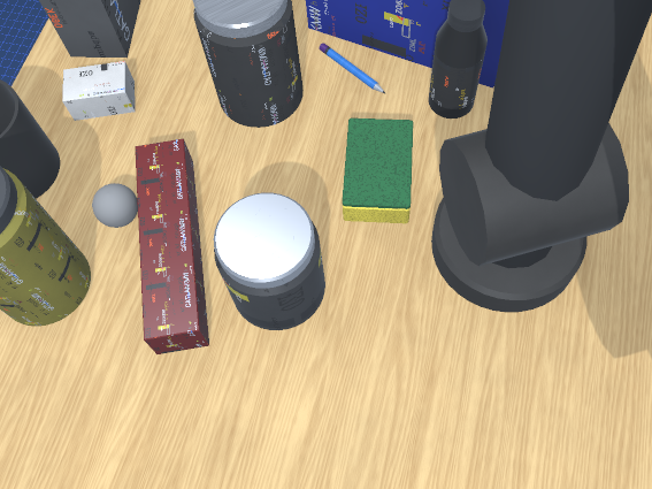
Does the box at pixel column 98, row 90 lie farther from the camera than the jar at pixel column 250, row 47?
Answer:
yes
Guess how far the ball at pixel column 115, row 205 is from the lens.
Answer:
About 60.5 cm.
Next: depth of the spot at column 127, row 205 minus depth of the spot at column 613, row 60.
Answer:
The spot at column 127, row 205 is farther by 24.4 cm.
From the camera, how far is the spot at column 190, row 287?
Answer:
That's 56.3 cm.
